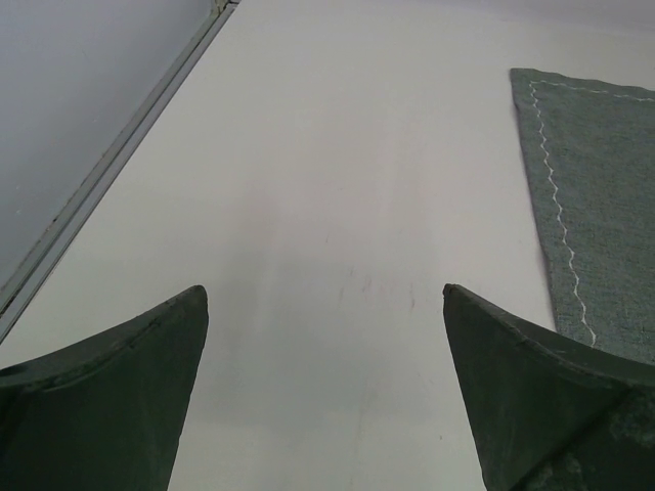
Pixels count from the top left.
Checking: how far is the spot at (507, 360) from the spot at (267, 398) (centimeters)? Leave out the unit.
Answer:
16.8
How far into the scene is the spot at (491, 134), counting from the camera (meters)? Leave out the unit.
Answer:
0.379
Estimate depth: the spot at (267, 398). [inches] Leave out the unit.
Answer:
9.1
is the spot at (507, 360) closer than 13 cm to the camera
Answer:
Yes
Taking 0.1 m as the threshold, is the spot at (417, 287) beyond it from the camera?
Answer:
Yes
